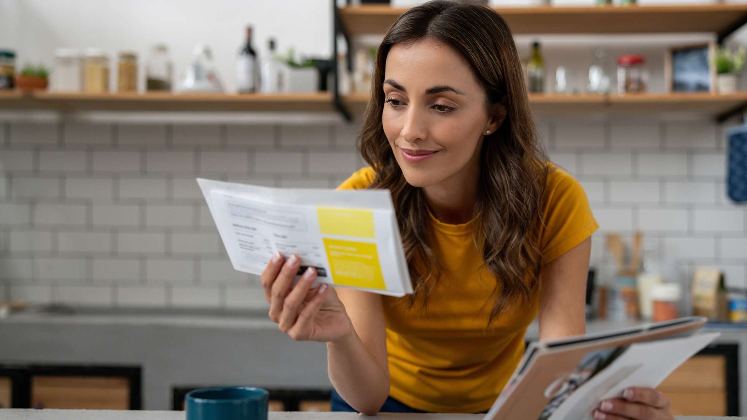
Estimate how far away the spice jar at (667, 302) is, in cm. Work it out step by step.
Opposite edges: (665, 282), (665, 321)
Real size ≈ 15.1 cm
Size in pixels = 321 - 282 = 39 px
Focal length ≈ 660 px
Depth = focal length * real size / size in pixels = 660 * 15.1 / 39 = 255.5 cm
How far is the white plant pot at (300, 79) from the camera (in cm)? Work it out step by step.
Opposite edges: (282, 79), (318, 79)
Real size ≈ 15.1 cm
Size in pixels = 318 - 282 = 36 px
Depth = focal length * real size / size in pixels = 660 * 15.1 / 36 = 276.8 cm
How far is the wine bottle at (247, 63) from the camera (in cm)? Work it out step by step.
Opposite edges: (248, 25), (248, 93)
Real size ≈ 28.7 cm
Size in pixels = 93 - 25 = 68 px
Depth = focal length * real size / size in pixels = 660 * 28.7 / 68 = 278.6 cm
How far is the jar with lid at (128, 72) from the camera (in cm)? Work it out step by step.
Opposite edges: (128, 51), (127, 93)
Real size ≈ 17.8 cm
Size in pixels = sqrt((128 - 127)^2 + (93 - 51)^2) = 42 px
Depth = focal length * real size / size in pixels = 660 * 17.8 / 42 = 279.7 cm
